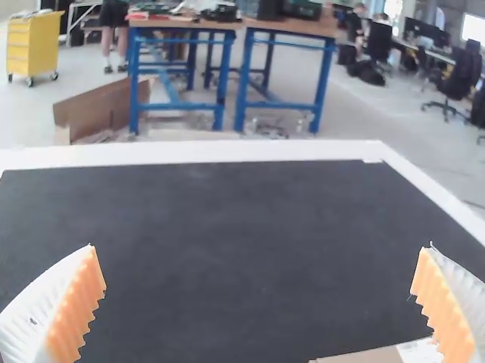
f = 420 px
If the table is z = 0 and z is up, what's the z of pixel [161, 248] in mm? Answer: 0mm.
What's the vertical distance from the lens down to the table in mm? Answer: 395mm.
